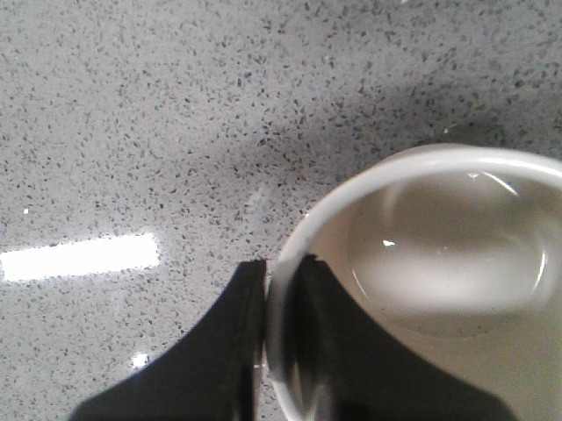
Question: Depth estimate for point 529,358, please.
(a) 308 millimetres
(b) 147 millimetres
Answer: b

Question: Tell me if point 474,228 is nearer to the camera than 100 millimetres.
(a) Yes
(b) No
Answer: b

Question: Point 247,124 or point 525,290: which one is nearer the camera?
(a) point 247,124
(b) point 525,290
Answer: b

